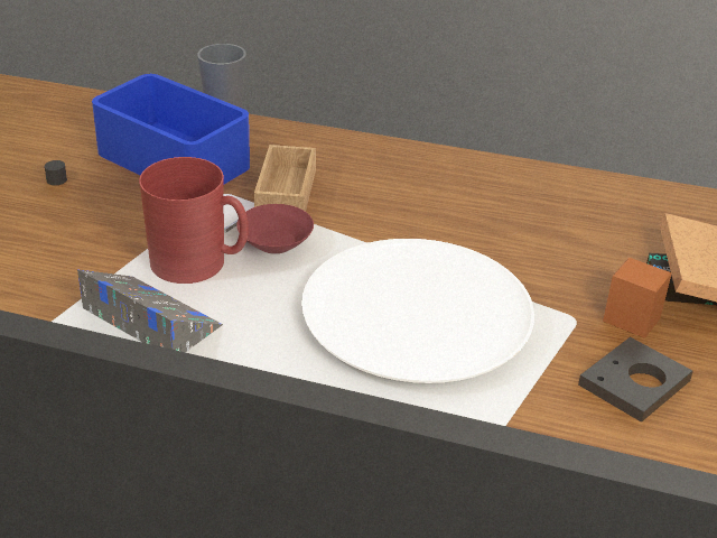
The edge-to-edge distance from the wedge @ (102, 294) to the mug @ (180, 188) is 1.7 centimetres.
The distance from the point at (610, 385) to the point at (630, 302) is 11.2 centimetres.
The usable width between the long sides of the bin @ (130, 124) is 10.0 centimetres.
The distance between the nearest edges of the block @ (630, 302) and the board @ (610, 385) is 2.3 centimetres.
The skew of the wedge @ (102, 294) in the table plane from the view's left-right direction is 36°.
